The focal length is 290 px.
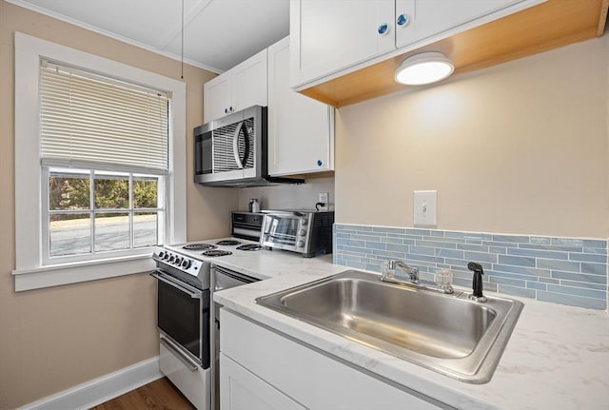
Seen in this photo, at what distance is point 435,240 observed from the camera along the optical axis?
1186 millimetres

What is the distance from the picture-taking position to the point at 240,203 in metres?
2.75

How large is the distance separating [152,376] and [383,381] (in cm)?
214

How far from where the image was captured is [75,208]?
6.26ft

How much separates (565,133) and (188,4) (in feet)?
6.40

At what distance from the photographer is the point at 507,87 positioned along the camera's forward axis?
1032 millimetres

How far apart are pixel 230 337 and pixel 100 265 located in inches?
56.2

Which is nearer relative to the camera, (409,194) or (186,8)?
(409,194)

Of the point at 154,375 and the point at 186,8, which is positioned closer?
the point at 186,8

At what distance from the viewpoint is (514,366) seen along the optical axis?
23.6 inches

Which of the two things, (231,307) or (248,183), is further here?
(248,183)

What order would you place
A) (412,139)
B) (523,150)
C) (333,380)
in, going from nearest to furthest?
(333,380) < (523,150) < (412,139)

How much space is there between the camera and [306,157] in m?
1.62

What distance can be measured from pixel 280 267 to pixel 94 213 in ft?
4.71

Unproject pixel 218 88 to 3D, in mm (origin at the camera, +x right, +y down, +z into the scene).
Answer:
(-681, -918, 2285)

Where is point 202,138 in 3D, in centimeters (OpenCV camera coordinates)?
(-82, -53, 231)

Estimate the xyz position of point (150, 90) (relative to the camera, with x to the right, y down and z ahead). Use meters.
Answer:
(-1.17, -0.87, 2.20)

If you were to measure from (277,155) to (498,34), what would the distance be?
120 cm

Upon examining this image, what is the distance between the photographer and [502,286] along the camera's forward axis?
1031 mm

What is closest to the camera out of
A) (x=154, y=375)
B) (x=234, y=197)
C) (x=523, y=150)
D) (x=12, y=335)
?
(x=523, y=150)

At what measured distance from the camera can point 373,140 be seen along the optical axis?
1387 mm

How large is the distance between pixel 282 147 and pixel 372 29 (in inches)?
33.9

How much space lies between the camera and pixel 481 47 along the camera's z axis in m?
0.97
